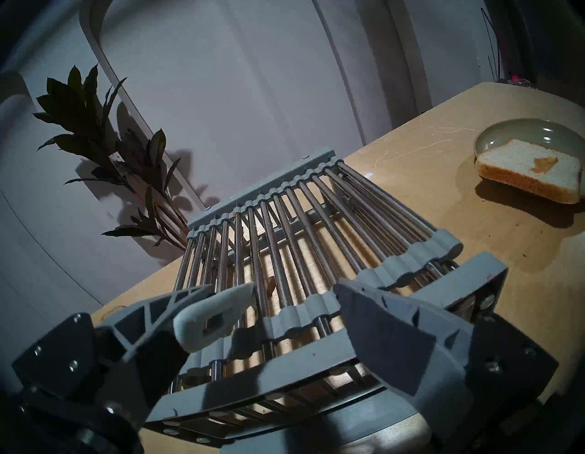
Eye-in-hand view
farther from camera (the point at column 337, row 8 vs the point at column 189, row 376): The point at column 337, row 8
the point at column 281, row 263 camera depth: 0.18 m
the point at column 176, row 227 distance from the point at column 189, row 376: 1.50 m
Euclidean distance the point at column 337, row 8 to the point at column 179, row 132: 1.46 m
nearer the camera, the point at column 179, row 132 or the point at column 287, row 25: The point at column 287, row 25
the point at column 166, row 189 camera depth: 1.38 m
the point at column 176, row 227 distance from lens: 1.46 m
